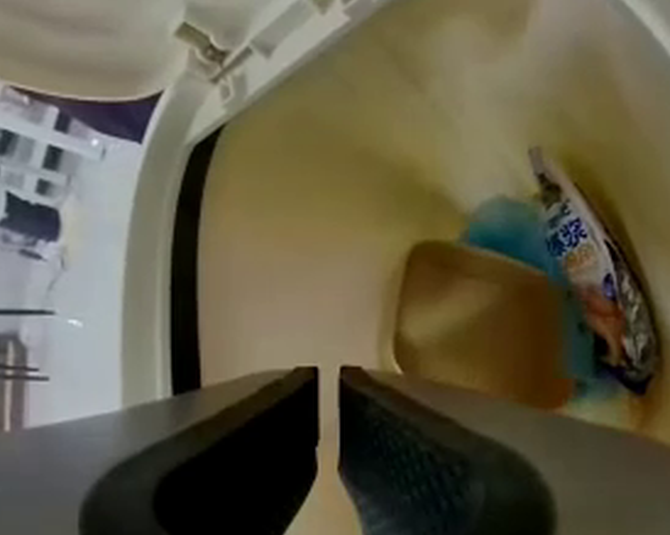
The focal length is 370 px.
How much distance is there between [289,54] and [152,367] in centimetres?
14.4

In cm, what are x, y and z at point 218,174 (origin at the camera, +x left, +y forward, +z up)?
(5.9, 17.7, 4.6)

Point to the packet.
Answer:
(605, 274)

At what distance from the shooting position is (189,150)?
159 millimetres

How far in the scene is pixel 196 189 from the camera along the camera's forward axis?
0.171m

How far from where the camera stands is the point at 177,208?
0.538ft

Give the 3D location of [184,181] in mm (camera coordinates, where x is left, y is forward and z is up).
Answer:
(72, 164, 39)

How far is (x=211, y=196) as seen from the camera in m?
0.179

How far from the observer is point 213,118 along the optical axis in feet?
0.470

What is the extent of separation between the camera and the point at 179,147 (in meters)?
0.156

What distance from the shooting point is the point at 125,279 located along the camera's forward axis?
149 mm

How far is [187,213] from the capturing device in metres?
0.170
